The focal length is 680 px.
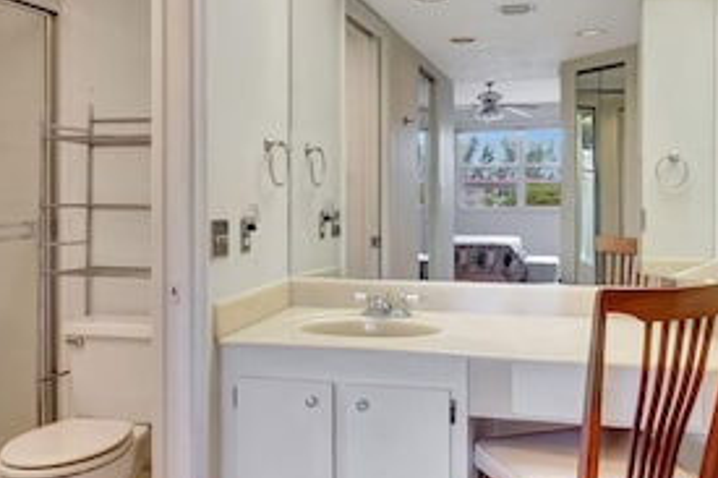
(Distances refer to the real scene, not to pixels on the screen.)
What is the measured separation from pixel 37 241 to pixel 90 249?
0.68 feet

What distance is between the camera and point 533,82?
2.48m

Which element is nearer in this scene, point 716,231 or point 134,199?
point 716,231

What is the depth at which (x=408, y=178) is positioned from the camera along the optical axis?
2617 millimetres

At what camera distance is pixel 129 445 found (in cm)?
241

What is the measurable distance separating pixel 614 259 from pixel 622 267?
0.04 m

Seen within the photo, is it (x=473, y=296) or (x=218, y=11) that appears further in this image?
(x=473, y=296)

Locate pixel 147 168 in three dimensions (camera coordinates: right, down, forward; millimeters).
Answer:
(-854, -301, 2858)

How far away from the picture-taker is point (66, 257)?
9.76 feet

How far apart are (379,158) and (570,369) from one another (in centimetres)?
114

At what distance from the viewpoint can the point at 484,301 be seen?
2509 mm

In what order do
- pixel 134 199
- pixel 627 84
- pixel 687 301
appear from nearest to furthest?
pixel 687 301
pixel 627 84
pixel 134 199

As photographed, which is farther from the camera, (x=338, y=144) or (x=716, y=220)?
(x=338, y=144)

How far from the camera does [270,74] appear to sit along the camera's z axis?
8.01 ft

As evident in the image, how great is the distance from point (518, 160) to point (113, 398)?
5.88 feet

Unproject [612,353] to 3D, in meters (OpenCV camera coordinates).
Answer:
(0.72, 0.32, 1.89)

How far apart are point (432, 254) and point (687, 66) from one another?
1107 mm

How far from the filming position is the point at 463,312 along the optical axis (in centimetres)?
252

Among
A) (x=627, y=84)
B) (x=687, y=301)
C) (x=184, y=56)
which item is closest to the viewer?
(x=687, y=301)

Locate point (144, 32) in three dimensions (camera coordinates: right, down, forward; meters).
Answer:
(-0.87, -0.86, 2.83)

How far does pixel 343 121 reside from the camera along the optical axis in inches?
106

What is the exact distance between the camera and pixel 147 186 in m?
2.84

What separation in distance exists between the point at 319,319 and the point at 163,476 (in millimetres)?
690
